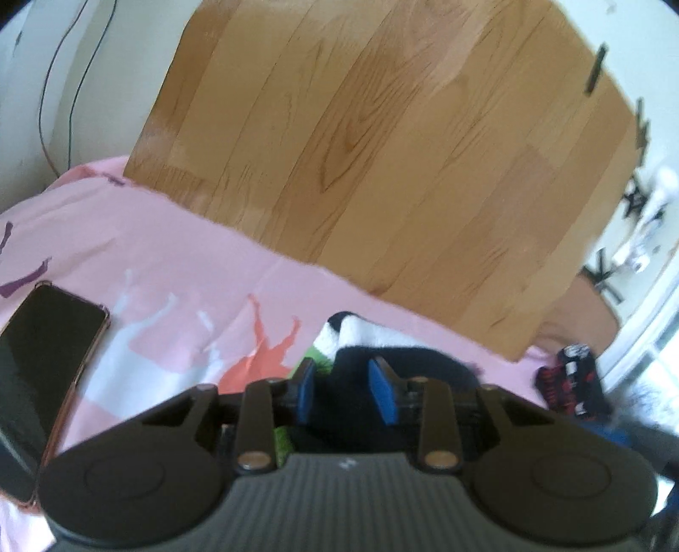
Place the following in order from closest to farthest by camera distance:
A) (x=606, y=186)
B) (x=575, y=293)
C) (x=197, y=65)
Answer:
1. (x=197, y=65)
2. (x=606, y=186)
3. (x=575, y=293)

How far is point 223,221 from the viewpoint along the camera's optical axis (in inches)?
16.45

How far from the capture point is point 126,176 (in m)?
0.347

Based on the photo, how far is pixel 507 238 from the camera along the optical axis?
18.44 inches

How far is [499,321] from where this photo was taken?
548mm

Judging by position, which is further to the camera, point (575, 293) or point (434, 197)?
point (575, 293)

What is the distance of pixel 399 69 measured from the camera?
0.329 m

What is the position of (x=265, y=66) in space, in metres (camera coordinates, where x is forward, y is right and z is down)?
(0.315, -0.107, -0.286)

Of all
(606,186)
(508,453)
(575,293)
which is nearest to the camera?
(508,453)

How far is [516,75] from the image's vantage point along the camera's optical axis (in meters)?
0.326

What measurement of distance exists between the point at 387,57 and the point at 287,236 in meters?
0.285

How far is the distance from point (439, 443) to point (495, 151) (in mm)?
447

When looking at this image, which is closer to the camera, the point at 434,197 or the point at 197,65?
the point at 197,65

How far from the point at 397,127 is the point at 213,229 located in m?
0.278

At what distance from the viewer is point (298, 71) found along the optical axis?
1.062 feet

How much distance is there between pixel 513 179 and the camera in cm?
41.6

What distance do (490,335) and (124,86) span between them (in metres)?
0.748

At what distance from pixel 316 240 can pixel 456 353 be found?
0.927ft

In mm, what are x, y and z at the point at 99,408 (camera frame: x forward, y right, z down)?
(141, -156, 71)

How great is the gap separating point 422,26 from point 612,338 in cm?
84.2

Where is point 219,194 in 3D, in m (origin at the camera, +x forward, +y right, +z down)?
(0.401, -0.183, -0.138)

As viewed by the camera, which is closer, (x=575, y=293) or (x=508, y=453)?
(x=508, y=453)

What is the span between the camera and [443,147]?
1.280ft
